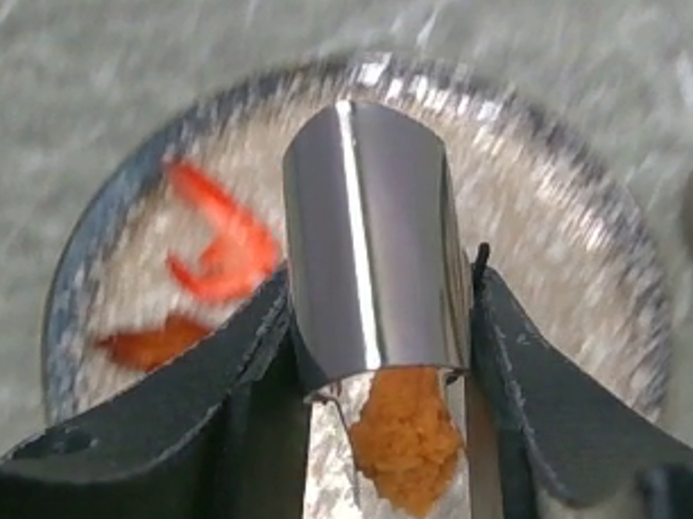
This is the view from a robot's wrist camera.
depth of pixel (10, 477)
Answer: Estimated at 4.4 cm.
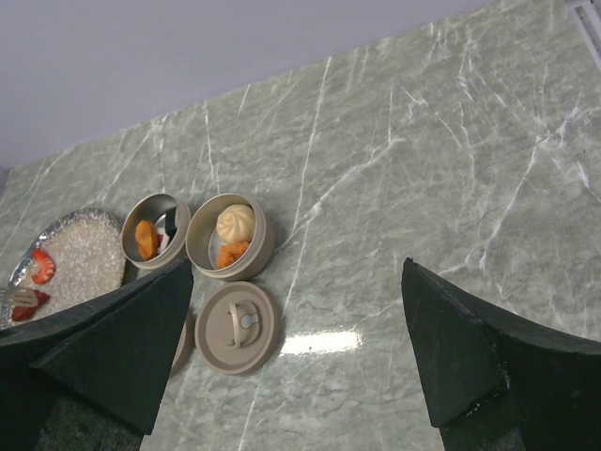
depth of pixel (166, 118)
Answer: Estimated at 69.6 cm.
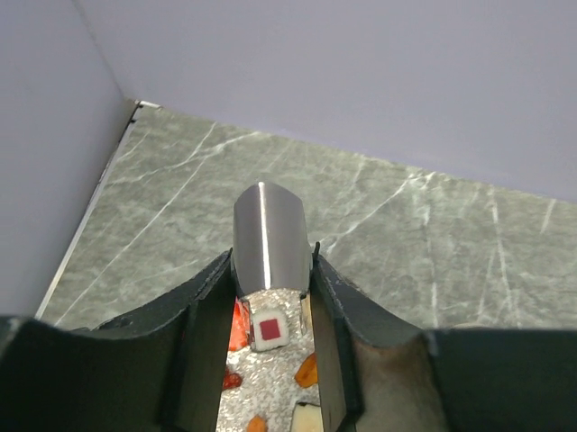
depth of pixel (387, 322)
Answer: Estimated at 7.8 cm.
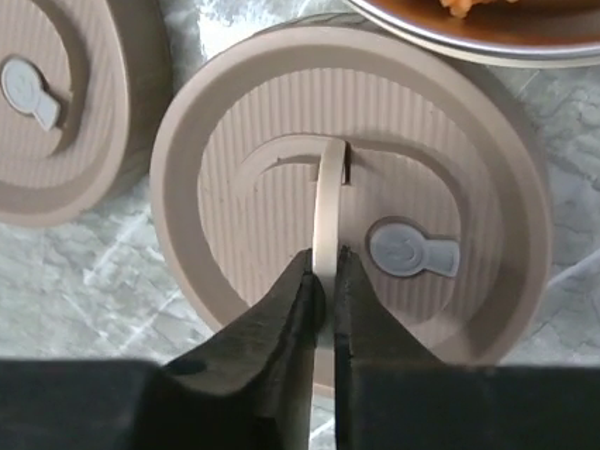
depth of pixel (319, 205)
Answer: Estimated at 13.9 cm.
